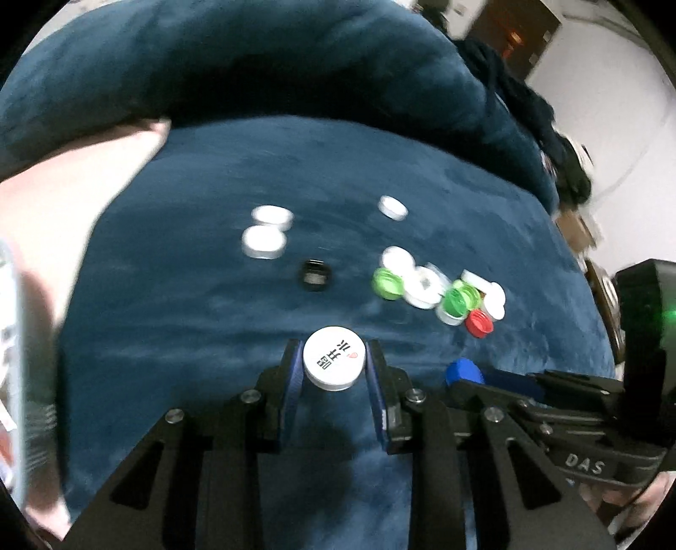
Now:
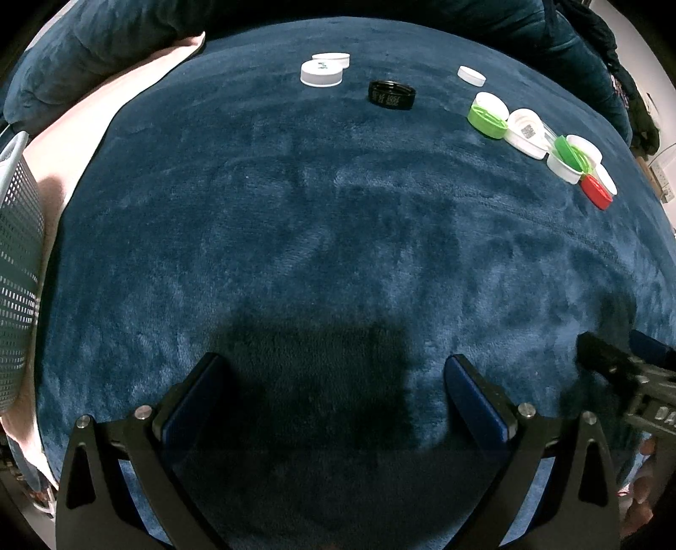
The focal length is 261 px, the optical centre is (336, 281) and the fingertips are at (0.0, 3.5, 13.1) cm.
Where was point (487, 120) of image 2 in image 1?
[387, 287]
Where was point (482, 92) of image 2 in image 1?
[392, 247]
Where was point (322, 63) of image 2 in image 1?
[264, 234]
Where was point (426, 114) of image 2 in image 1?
[339, 289]
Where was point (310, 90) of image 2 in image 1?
[252, 263]
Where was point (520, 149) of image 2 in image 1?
[413, 305]
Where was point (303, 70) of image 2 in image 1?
[247, 242]
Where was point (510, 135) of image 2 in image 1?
[406, 295]
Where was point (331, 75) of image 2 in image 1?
[270, 251]
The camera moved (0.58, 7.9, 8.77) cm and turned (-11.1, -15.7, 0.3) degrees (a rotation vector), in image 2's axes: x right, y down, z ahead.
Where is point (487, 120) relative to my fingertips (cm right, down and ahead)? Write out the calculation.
Same point in image 1: (387, 287)
Lens distortion: too large to triangulate
Depth by eye ≈ 13.8 cm
Right of the camera ≈ 10.9 cm
Down from the camera ≈ -11.6 cm
From the fingertips = (right, down, depth) - fingertips = (10.9, -11.6, 13.8) - (0.0, 3.5, 13.1) = (10.9, -15.1, 0.7) cm
If I closed now, would that point be between the fingertips? no
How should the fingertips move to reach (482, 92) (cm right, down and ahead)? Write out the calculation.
Same point in image 1: (392, 247)
Lens distortion: too large to triangulate
Depth by eye ≈ 15.1 cm
Right of the camera ≈ 12.4 cm
Down from the camera ≈ -15.9 cm
From the fingertips = (right, down, depth) - fingertips = (12.4, -15.9, 15.1) - (0.0, 3.5, 13.1) = (12.4, -19.4, 2.0) cm
If I closed now, would that point be between the fingertips? no
